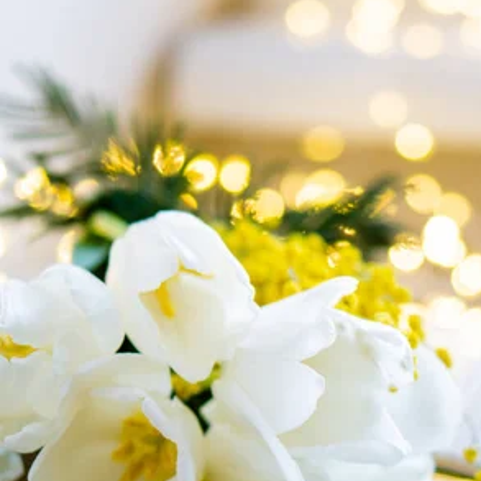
1. Estimate depth: the spot at pixel <158, 247>. [millimeters]
By my estimate, the spot at pixel <158, 247> is 450 millimeters from the camera.
2. Is the white tulip at <329, 414> out past 300 millimeters from the camera?
yes
3. distance from camera to the spot at pixel <15, 376>? [millimeters]
The spot at pixel <15, 376> is at a depth of 446 millimeters.
4. How far are the white tulip at <329, 414> and the spot at pixel <15, 376> from each other? [millimeters]
In the real scene, the white tulip at <329, 414> and the spot at pixel <15, 376> are separated by 90 millimeters, point to point.
5. Looking at this photo, what's the depth of the spot at pixel <56, 398>? [millimeters]
From the lens, the spot at pixel <56, 398> is about 449 millimeters away.
6. Checking: how far is the spot at pixel <224, 293> from my camera right now? [millimeters]
By my estimate, the spot at pixel <224, 293> is 455 millimeters from the camera.
